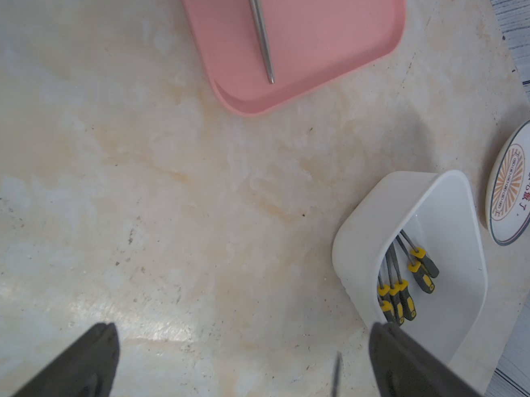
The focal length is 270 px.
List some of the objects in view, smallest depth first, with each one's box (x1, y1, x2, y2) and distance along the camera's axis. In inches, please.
- white plastic container: [332, 170, 488, 364]; 12.9 in
- yellow and black screwdriver: [385, 253, 405, 326]; 13.4 in
- yellow and black screwdriver: [389, 243, 416, 321]; 13.9 in
- yellow and black screwdriver: [400, 230, 439, 278]; 13.9 in
- yellow and black screwdriver: [395, 236, 435, 294]; 14.3 in

